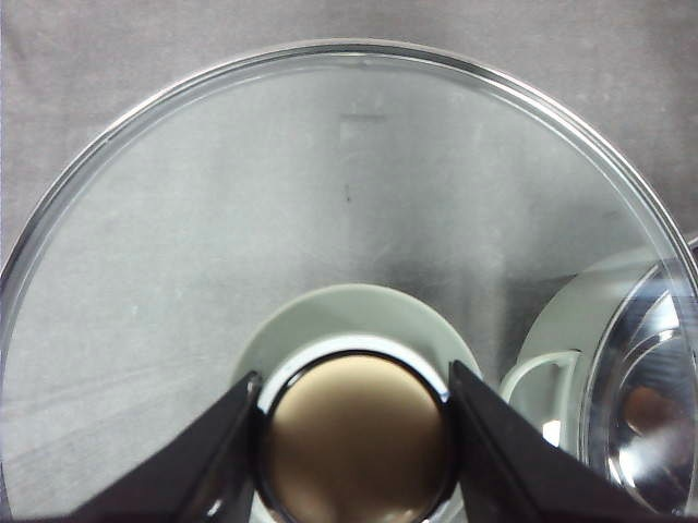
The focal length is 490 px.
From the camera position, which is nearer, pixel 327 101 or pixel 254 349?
pixel 254 349

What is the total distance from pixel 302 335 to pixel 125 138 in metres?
0.096

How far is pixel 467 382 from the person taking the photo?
3.96 inches

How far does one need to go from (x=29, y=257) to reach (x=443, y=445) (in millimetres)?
140

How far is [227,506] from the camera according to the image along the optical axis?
0.272 ft

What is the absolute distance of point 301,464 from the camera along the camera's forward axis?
0.095m

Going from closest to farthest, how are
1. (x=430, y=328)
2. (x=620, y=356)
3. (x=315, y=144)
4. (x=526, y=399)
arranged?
(x=430, y=328)
(x=620, y=356)
(x=526, y=399)
(x=315, y=144)

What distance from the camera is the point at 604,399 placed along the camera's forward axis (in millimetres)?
240

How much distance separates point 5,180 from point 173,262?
0.166 m

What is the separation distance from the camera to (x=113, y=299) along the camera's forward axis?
399mm

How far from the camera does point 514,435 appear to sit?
0.083 metres

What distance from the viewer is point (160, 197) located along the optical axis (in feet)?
1.357

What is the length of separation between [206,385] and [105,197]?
0.179m

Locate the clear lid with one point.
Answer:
(328, 218)

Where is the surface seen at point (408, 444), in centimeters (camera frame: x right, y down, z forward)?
(0.9, 3.5, 9.5)

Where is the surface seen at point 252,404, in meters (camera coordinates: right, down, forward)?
(-0.022, 0.028, 0.098)

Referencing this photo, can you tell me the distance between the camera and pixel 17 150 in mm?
426

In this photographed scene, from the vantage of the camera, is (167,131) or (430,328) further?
(167,131)
